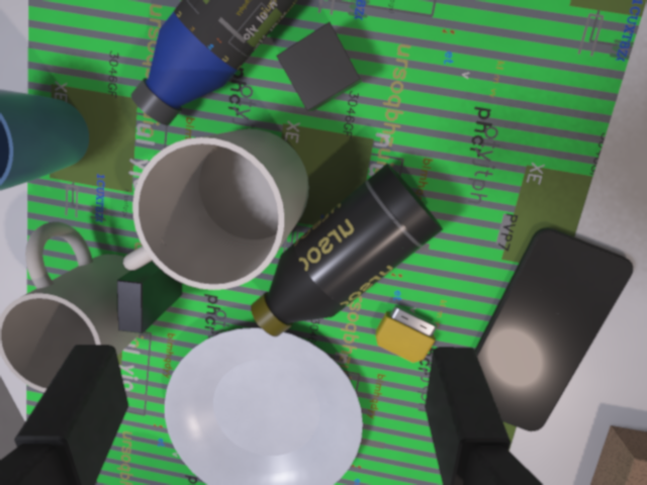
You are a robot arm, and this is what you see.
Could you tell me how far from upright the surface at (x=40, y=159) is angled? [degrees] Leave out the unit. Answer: 4
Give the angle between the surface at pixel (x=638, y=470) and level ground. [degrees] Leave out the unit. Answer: 1
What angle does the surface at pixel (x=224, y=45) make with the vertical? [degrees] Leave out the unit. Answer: 51
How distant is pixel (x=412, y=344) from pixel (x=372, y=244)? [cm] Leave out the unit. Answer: 10.1
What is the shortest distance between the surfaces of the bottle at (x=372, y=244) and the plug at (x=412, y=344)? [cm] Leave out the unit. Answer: 3.2
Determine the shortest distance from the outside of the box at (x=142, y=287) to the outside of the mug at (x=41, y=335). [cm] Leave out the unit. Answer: 0.5
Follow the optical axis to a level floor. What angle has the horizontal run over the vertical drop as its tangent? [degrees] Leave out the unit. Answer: 16
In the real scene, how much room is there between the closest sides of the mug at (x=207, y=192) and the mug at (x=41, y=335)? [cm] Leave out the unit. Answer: 3.2
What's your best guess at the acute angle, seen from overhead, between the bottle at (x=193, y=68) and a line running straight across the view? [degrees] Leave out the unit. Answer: 46
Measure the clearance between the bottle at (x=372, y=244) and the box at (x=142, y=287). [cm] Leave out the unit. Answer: 6.0
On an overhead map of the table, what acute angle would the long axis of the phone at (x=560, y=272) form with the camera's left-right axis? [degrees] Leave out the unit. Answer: 70
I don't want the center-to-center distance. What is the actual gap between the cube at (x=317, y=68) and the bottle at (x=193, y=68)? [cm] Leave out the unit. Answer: 1.5
